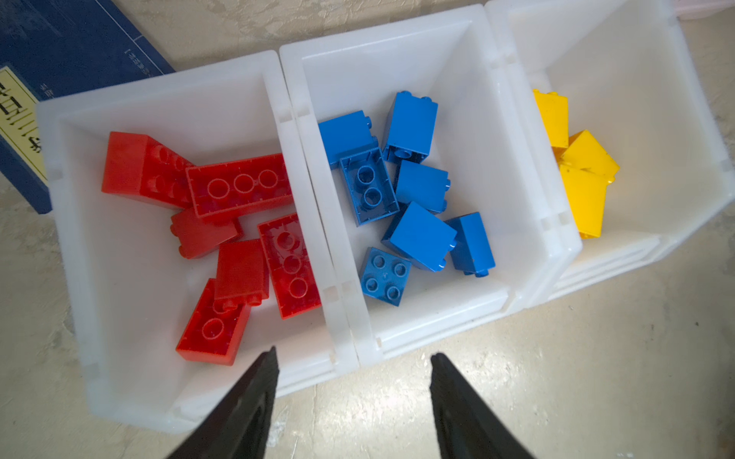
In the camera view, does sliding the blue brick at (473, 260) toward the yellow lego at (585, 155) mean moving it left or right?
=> Right.
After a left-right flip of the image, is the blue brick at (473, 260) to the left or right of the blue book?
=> Left.
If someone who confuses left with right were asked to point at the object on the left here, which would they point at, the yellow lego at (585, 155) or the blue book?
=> The yellow lego.
